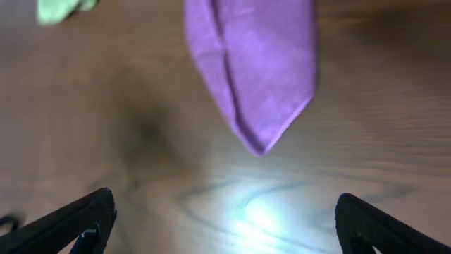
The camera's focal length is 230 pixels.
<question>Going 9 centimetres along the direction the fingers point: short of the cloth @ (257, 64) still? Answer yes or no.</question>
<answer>yes</answer>
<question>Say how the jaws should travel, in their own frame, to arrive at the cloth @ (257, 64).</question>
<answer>4 centimetres to the right, 2 centimetres up, 23 centimetres forward</answer>
